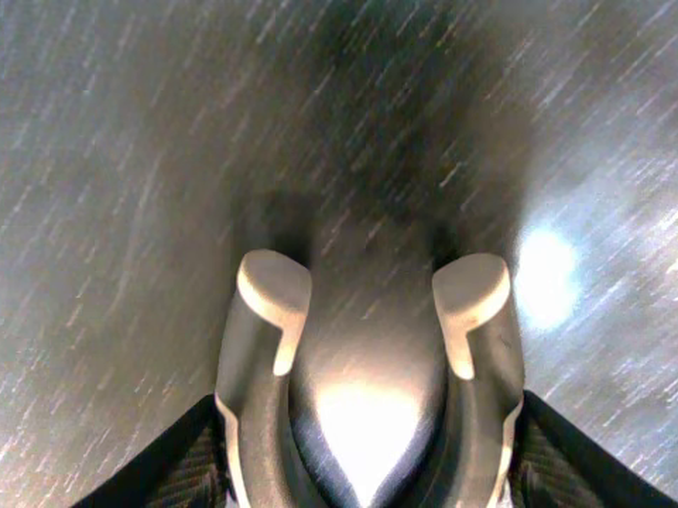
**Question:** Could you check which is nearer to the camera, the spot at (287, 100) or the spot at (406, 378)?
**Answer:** Looks like the spot at (287, 100).

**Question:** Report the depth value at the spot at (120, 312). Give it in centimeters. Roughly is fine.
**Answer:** Looks like 9 cm.

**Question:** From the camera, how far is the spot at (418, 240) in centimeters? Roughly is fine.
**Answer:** I'd say 8 cm.

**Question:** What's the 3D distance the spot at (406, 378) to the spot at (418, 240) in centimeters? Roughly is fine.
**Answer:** Straight line: 3 cm.

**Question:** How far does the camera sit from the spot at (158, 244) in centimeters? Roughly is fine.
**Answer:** Somewhere near 9 cm.

